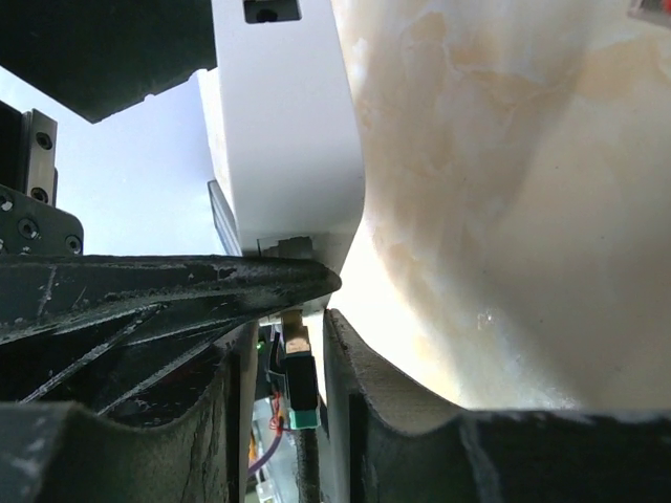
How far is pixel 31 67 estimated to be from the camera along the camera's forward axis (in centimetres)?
11.9

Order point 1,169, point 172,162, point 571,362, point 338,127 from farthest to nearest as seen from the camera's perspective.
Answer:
1. point 172,162
2. point 1,169
3. point 571,362
4. point 338,127

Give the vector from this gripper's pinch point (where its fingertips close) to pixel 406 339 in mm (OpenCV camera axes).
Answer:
(40, 10, 19)

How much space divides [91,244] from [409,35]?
2.046 ft

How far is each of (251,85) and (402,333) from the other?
0.12 m

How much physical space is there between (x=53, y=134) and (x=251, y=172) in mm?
109

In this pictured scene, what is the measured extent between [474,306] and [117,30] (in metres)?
0.12

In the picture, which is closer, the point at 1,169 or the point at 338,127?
the point at 338,127

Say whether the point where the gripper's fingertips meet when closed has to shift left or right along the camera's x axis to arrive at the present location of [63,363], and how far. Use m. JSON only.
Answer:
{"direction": "left", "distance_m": 0.043}

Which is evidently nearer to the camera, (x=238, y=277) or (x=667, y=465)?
(x=667, y=465)

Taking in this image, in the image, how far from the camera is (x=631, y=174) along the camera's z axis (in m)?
0.07

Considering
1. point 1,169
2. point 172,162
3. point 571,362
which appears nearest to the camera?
point 571,362

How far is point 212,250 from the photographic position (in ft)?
2.33

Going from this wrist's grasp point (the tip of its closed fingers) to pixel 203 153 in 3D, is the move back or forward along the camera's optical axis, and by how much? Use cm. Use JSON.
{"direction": "forward", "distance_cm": 47.2}

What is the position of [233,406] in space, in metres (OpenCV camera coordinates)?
(-0.022, 0.033, 0.094)

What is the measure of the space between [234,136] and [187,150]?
58.2 cm

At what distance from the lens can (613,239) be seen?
0.264 feet

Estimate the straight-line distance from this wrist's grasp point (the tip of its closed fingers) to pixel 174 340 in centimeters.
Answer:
4.7

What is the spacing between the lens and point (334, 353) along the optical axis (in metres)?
0.11

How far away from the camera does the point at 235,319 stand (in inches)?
3.89

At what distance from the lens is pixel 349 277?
206 millimetres

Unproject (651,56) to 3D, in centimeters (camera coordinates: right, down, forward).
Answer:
(4.5, -2.8, 6.8)

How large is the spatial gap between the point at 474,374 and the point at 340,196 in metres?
0.08

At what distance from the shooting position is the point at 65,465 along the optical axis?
1.29 inches

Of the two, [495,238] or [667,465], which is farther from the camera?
[495,238]

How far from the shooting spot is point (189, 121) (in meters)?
0.59

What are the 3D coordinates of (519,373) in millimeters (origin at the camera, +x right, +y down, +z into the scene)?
(44, 29, 112)
